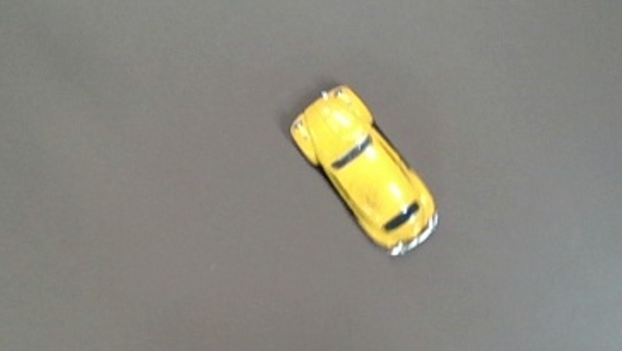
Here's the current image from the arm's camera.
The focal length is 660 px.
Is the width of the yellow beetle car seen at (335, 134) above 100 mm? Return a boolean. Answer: false
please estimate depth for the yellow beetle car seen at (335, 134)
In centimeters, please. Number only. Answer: 38.9
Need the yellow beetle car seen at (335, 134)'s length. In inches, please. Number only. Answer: 4.3
